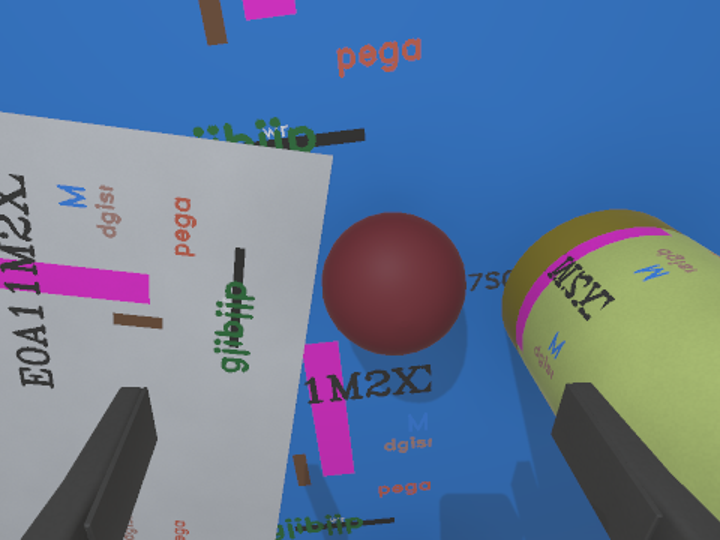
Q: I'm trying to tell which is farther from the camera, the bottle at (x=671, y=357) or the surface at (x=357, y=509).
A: surface at (x=357, y=509)
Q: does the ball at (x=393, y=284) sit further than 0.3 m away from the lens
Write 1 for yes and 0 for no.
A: 0
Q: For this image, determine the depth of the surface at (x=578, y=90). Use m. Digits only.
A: 0.152
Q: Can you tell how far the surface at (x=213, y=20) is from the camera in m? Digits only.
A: 0.133
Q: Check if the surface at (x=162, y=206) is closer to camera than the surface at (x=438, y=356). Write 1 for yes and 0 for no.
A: 1
